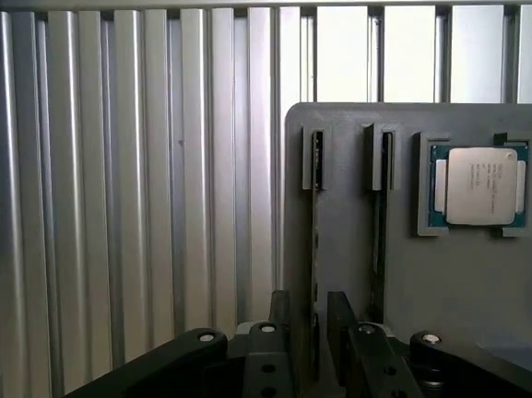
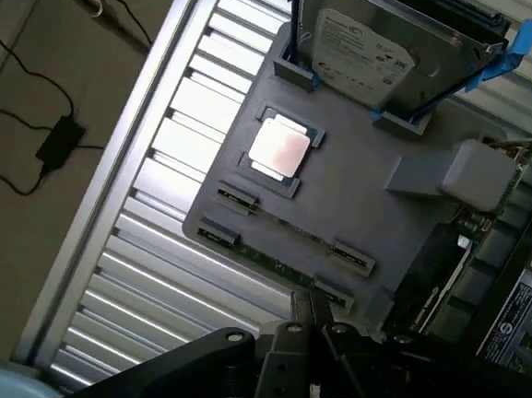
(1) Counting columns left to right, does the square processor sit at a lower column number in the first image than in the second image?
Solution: No
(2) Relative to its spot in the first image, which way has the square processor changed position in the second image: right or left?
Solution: Left
